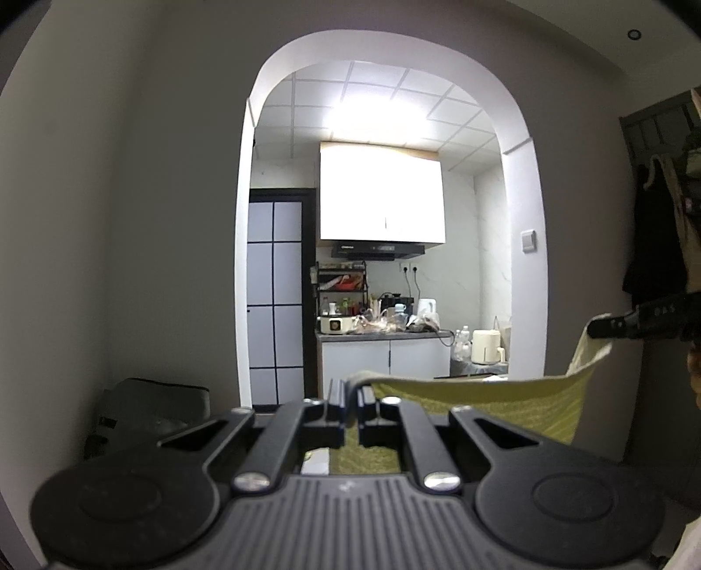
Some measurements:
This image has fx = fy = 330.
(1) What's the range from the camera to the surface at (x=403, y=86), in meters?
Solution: 1.541 m
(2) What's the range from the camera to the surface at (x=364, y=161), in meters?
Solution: 2.317 m
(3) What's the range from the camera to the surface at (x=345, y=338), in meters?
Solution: 2.223 m
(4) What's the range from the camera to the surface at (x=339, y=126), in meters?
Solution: 2.063 m
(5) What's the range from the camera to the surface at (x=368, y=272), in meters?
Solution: 2.753 m
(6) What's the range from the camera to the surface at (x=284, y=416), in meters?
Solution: 0.093 m
